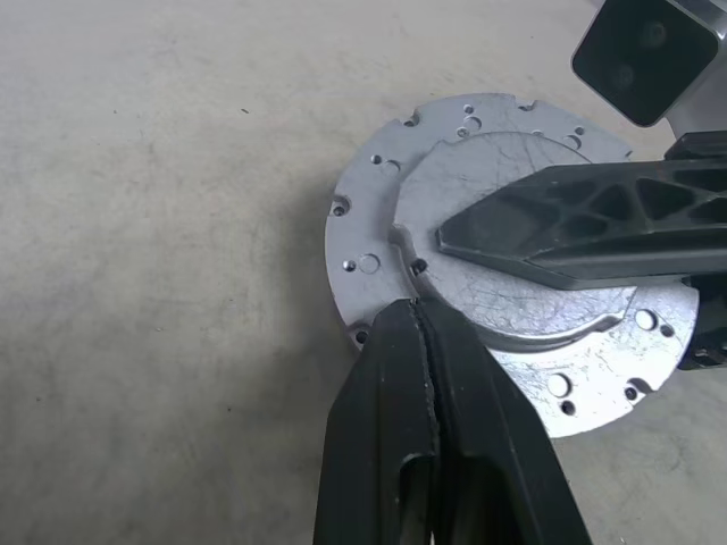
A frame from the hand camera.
[INFO] viewer distance to the flat matte grey notched lid at (375, 243): 0.11 meters
[INFO] sensor-to-spot at pixel (44, 97) distance: 0.16 meters
[INFO] the spot at pixel (314, 341) range from camera: 0.13 meters
[INFO] the spot at pixel (106, 402) range from camera: 0.11 meters
[INFO] the spot at pixel (180, 517) depth (from camera): 0.10 meters
[INFO] the spot at pixel (132, 178) depth (from camera): 0.15 meters
